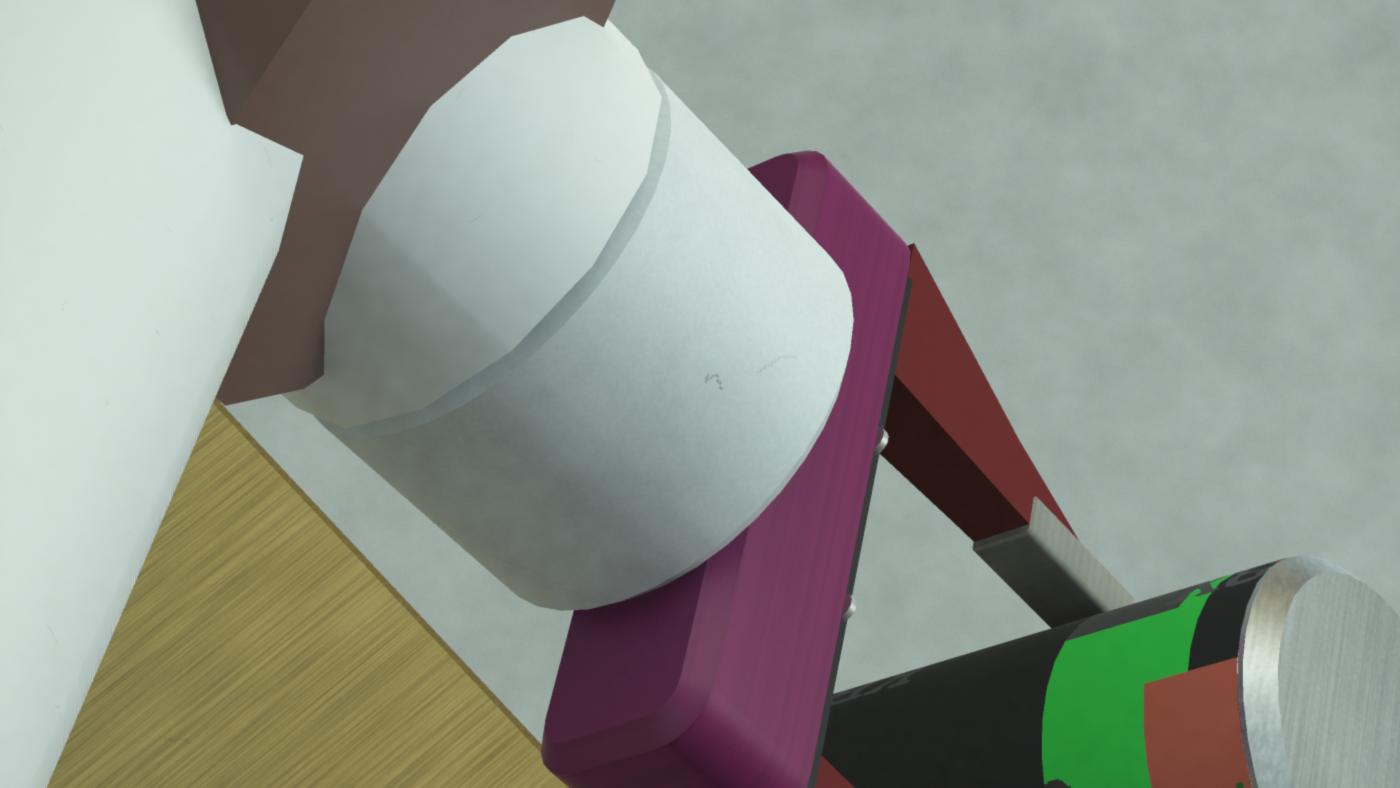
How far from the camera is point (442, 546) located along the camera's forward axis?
1638 millimetres

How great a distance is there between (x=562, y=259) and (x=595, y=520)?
4.3 cm

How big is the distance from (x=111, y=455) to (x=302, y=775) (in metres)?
0.45

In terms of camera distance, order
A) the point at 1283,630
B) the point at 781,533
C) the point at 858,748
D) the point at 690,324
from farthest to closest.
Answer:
the point at 858,748 → the point at 1283,630 → the point at 781,533 → the point at 690,324

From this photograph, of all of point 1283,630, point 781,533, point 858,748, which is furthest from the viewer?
point 858,748

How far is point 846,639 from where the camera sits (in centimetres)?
161.7

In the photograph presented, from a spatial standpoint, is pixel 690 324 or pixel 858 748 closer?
pixel 690 324

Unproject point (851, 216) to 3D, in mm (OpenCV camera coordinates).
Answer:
(25, -29, 532)

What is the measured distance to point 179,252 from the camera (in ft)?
1.21

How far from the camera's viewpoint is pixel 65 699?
1.122 ft

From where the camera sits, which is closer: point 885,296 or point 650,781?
point 650,781

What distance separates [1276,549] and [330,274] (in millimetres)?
1254

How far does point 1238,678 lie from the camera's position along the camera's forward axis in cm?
51.7

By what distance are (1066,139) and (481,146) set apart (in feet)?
4.36

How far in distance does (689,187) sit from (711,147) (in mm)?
14

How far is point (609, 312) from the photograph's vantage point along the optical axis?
452 millimetres

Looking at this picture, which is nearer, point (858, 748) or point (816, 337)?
point (816, 337)

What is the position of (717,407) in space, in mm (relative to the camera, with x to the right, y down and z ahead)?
(2, 2, 464)

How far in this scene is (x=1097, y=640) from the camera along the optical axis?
54.6cm

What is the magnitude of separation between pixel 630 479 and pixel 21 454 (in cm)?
14.0

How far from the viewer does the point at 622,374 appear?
1.495 ft

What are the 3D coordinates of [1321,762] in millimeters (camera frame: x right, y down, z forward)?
(99, 59, 520)

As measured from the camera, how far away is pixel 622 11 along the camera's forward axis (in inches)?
69.95
